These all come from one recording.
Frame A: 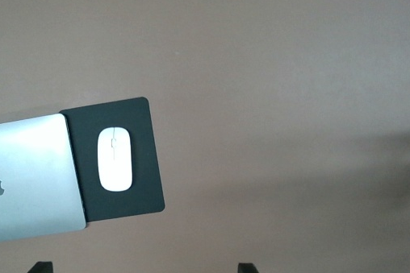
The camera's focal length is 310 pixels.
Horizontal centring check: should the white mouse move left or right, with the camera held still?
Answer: Right
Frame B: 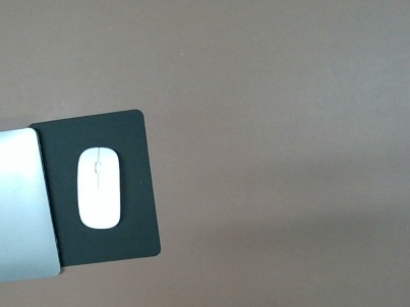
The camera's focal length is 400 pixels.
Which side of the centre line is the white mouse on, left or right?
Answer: Left
